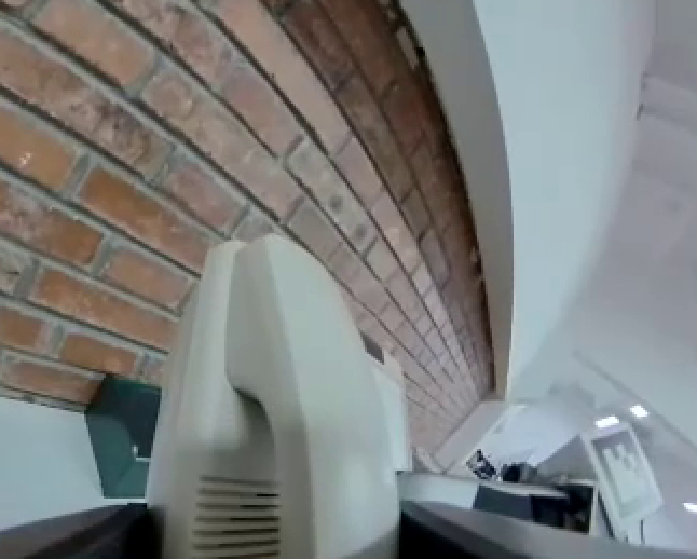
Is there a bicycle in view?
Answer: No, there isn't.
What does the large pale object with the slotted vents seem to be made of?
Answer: Plastic
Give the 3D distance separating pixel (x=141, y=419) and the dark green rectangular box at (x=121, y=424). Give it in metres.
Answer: roughly 0.036 metres
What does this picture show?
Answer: A tilted, wide-angle indoor view shows a cream-coloured vented object up close in front of a brick wall, with a green item to the left and a screen and bright lights in the background.
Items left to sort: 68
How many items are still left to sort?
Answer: 68 items
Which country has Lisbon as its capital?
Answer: Portugal
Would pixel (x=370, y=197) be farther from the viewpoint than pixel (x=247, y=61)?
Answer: yes
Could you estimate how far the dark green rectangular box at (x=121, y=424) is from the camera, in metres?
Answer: roughly 0.277 metres
